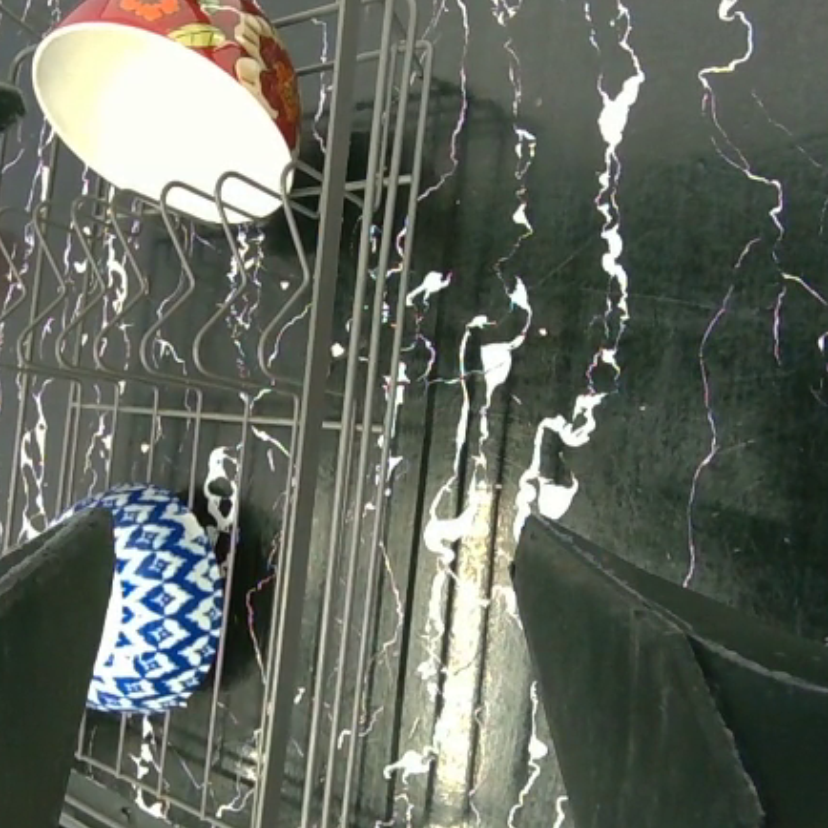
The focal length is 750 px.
forward gap from the fingertips along the approach axis to the rack at pixel (216, 365): 206 mm
forward gap from the fingertips along the approach axis to the blue-and-white patterned bowl at pixel (165, 609): 76 mm
forward gap from the fingertips along the approach axis to the red-flowered cream bowl at pixel (165, 81): 208 mm
